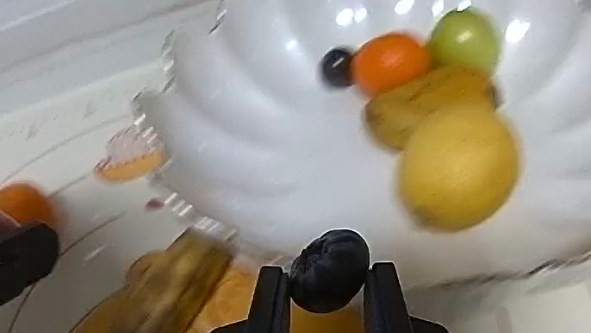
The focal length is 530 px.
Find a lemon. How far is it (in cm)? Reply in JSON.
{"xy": [457, 167], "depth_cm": 22.0}
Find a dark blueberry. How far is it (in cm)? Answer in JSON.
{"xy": [328, 273], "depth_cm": 11.3}
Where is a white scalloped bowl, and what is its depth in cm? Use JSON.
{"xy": [271, 156], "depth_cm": 30.1}
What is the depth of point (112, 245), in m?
0.27
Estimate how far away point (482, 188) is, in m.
0.22
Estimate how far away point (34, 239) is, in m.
0.15
